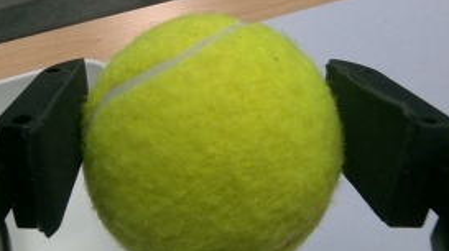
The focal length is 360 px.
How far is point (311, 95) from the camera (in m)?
0.083
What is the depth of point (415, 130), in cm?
7.5
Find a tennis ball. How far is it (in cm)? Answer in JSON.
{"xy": [212, 135], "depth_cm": 7.4}
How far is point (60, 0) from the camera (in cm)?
156.9
